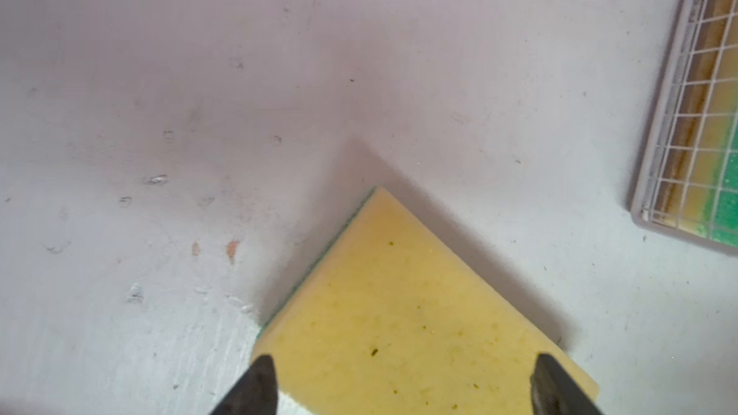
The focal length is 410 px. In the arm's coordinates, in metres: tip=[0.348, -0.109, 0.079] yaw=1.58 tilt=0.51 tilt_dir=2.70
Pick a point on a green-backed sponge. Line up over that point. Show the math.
Green-backed sponge: pixel (404, 359)
Going straight down, the gripper lands at: (371, 304)
Offset right in the picture ≈ 0.012 m
Offset up in the picture ≈ -0.020 m
Picture right, in the arm's axes = (cos(yaw), sin(yaw)) = (cos(1.58), sin(1.58)) = (-0.009, 1.000)
Picture up, in the arm's axes = (-sin(yaw), cos(yaw)) = (-1.000, -0.009)
Move = offset right · picture right + offset up · picture up = 0.012 · (-0.009, 1.000) + (-0.020) · (-1.000, -0.009) = (0.020, 0.012) m
New position = tip + move = (0.348, -0.109) + (0.020, 0.012) = (0.368, -0.097) m
Distance to move = √(0.020² + 0.012²) = 0.023 m
Lined up to begin with (within 0.02 m)? 0.023 ≥ 0.02, so no
